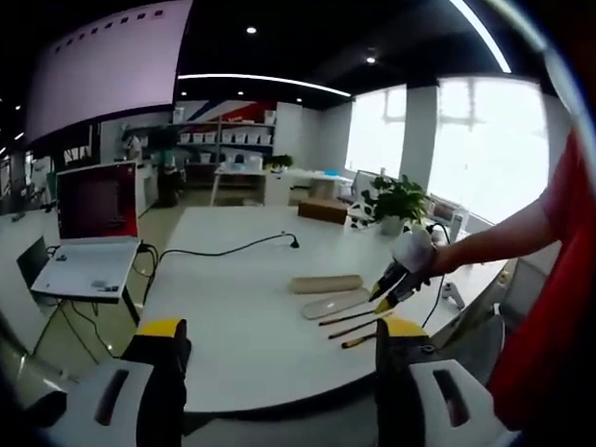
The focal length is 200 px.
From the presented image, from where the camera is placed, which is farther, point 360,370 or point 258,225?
point 258,225

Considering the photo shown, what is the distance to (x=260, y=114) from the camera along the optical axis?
5459mm

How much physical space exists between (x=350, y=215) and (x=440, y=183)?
207.7cm

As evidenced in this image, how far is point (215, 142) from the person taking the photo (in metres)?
5.215

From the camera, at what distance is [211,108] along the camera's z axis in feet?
16.595

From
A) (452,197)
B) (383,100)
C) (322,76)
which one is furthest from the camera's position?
(322,76)

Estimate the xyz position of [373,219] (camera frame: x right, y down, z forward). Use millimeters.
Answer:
(433, -23, 1112)

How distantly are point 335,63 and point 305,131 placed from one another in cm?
288.7

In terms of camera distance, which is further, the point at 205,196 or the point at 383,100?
the point at 205,196

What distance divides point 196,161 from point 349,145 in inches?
167.14

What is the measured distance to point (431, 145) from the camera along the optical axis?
2343mm

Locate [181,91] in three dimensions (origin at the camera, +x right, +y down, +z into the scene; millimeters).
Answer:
(-3513, -4088, 4496)

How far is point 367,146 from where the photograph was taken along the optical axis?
396.7 cm

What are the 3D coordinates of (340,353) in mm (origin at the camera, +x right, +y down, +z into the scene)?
(100, 291, 384)

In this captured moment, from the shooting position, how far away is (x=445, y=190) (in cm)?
223.1

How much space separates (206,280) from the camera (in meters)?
0.568

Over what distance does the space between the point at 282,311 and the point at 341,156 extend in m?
4.957

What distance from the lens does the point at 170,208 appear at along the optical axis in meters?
3.551

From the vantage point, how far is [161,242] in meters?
2.260

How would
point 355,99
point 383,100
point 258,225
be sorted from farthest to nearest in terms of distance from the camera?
1. point 355,99
2. point 383,100
3. point 258,225

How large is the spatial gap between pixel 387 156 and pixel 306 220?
3046 millimetres

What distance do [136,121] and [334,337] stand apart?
7.321 meters

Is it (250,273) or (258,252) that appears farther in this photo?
(258,252)
